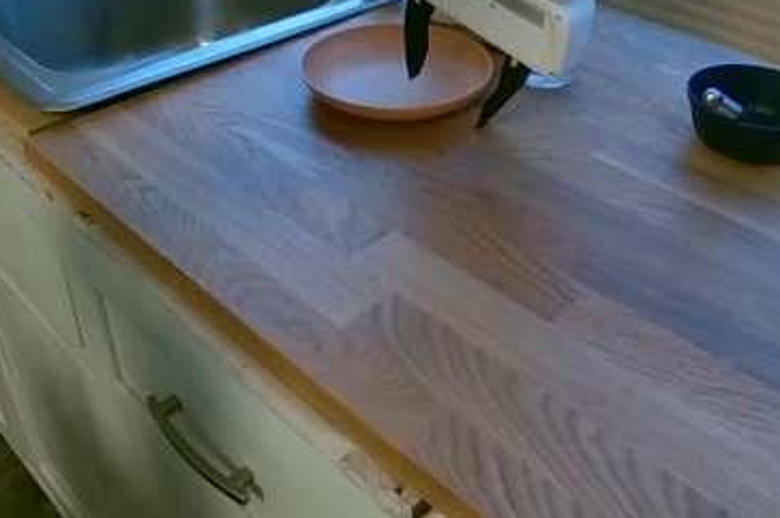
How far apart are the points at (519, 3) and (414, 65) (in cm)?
15.0
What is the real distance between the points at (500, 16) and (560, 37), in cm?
6.0
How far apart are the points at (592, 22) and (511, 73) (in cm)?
8.6
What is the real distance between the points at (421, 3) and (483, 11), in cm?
7.4
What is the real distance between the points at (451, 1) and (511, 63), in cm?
7.4
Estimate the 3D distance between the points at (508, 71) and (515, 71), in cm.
0.7
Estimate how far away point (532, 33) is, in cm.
68.1
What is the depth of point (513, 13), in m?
0.69
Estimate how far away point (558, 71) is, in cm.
68.0
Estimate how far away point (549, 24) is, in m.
0.67
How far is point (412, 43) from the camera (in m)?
0.79
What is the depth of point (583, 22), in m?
0.66
